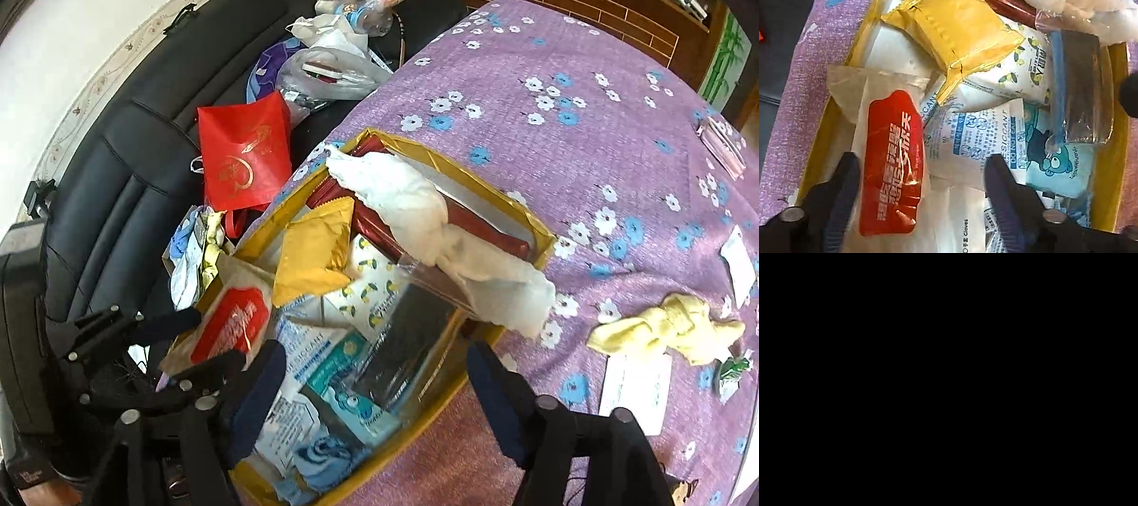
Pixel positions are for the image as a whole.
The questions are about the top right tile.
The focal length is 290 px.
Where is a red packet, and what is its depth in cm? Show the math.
Pixel: (893, 160)
Edge pixels: (888, 235), (898, 89)
Apparent size = √((898 - 888)² + (235 - 89)²) = 146 px
Physical size ≈ 7.7 cm
Depth = focal length × physical size / apparent size = 290 × 7.7 / 146 = 15.3 cm
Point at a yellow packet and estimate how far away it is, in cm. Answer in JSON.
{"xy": [957, 24], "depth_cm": 16.4}
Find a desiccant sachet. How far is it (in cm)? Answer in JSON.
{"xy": [967, 141], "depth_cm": 16.0}
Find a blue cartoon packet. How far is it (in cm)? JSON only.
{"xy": [1056, 160], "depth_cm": 17.5}
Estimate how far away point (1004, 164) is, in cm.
10.6
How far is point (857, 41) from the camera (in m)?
0.166
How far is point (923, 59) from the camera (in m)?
0.206
